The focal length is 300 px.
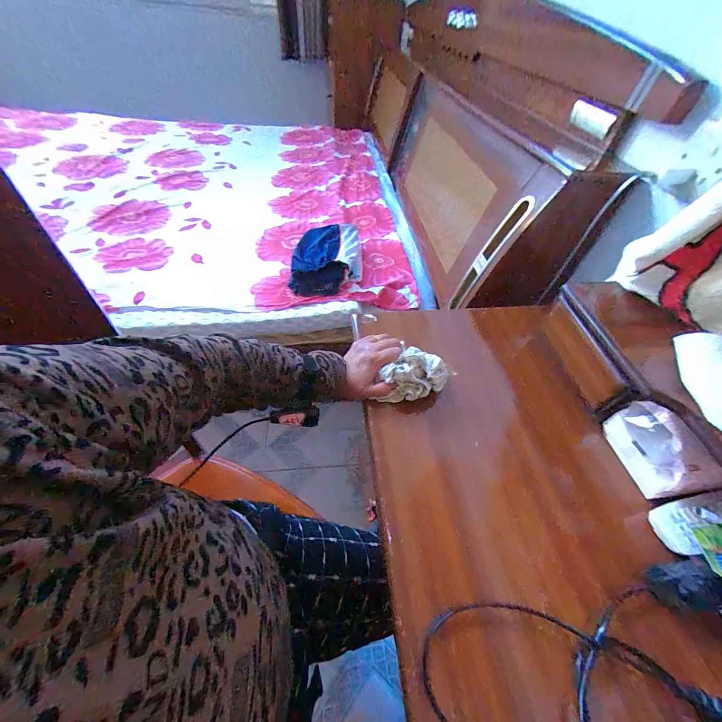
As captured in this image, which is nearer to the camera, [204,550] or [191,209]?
[204,550]

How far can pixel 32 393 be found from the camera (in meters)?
0.169

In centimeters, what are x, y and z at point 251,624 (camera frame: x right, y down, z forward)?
(-8.1, 19.4, 22.3)

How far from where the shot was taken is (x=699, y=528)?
32.4cm

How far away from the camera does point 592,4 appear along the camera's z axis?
118.4 cm

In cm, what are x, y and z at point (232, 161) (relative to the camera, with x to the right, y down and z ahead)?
(-64.0, -99.7, 152.0)

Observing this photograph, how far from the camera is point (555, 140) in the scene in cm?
70.5

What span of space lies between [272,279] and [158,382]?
2.409 feet

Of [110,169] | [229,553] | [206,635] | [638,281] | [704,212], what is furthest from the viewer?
[110,169]

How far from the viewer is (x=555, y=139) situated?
705 mm

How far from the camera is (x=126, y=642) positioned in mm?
161

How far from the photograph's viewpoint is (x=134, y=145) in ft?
4.671

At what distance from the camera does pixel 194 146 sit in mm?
1527

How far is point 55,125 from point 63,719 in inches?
89.14

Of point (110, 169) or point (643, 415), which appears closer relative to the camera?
point (643, 415)

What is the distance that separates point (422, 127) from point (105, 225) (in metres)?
1.175

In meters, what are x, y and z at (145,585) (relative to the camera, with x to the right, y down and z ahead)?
(-0.125, 0.130, 0.177)

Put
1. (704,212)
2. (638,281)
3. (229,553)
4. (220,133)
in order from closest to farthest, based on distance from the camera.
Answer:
(229,553), (704,212), (638,281), (220,133)

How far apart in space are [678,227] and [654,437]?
0.246m

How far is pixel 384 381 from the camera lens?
1.373 ft

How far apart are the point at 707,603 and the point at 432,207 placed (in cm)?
137.8

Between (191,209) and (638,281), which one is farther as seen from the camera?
(191,209)

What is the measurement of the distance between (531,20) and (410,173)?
23.40 inches
